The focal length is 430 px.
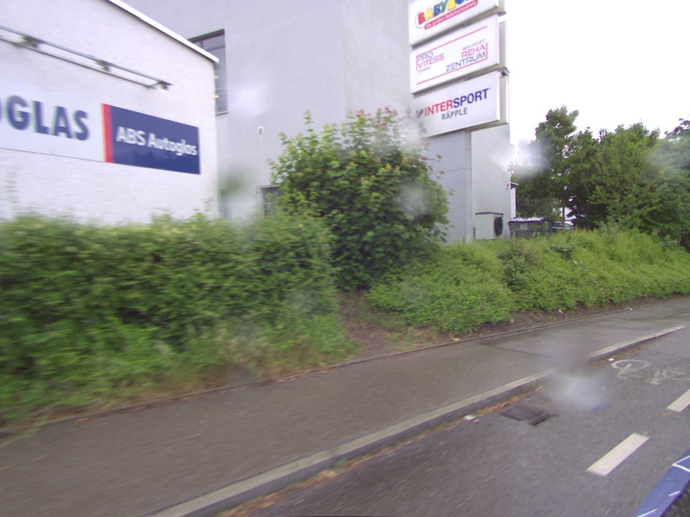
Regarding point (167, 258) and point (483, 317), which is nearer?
point (167, 258)

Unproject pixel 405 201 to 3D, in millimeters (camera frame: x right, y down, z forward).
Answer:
(1139, -1041, 8115)

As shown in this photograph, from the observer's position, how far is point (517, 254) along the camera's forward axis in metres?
10.9

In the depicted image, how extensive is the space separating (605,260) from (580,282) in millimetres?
3275

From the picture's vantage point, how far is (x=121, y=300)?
174 inches

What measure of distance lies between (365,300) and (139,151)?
5.12 meters

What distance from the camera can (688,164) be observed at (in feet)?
88.6

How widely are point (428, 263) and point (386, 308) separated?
1.33m

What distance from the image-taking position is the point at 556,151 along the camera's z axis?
22142mm

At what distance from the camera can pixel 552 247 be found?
12.6 m

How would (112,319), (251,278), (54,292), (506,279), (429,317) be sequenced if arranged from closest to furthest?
1. (54,292)
2. (112,319)
3. (251,278)
4. (429,317)
5. (506,279)

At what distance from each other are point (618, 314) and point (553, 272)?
2181 millimetres

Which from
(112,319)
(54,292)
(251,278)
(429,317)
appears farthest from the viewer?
(429,317)

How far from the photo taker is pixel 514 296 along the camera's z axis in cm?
910

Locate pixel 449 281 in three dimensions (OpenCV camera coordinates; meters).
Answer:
(1.94, 0.42, 7.93)

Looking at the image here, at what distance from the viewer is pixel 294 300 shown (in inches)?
242

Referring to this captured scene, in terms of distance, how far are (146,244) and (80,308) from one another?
2.82 feet

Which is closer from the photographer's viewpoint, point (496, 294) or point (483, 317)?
point (483, 317)

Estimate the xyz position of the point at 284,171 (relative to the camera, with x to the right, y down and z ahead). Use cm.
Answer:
(-128, -178, 904)

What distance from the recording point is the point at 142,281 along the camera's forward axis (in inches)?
177

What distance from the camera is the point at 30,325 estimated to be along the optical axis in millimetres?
3890

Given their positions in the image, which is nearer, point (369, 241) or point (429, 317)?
point (429, 317)

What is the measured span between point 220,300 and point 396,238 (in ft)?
12.4
